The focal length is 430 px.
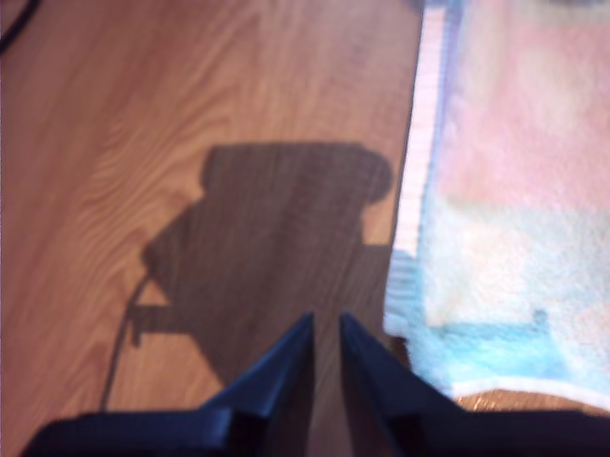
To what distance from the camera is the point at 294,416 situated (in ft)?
0.321

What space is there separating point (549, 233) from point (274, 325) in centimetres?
13.0

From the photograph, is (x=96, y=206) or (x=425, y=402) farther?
(x=96, y=206)

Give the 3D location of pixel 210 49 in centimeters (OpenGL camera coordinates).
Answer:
(-5.5, 9.9, -23.4)

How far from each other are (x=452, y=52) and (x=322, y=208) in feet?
0.321

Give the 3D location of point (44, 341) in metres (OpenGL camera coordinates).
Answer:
(-0.143, -0.058, -0.231)

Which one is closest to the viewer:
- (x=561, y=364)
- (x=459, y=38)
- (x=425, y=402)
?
(x=425, y=402)

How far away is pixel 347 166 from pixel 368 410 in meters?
0.143

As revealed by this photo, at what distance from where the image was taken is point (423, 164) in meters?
0.204

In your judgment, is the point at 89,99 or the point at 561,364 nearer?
the point at 561,364

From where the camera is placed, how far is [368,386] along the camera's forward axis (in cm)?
8.8

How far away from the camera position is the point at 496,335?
0.184 metres

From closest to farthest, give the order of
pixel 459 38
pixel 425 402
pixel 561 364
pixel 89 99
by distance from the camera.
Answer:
pixel 425 402
pixel 561 364
pixel 459 38
pixel 89 99

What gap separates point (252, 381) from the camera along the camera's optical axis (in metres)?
0.091

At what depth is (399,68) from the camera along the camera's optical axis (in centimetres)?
21.4

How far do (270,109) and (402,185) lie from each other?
7.9 centimetres

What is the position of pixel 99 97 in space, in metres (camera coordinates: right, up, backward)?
(-0.119, 0.076, -0.243)

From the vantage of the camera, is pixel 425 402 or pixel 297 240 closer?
pixel 425 402

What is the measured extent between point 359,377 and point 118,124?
8.16 inches

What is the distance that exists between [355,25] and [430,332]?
0.156 m

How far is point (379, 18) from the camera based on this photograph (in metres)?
0.219

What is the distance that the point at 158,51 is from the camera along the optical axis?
0.787 ft

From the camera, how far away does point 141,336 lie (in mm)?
222
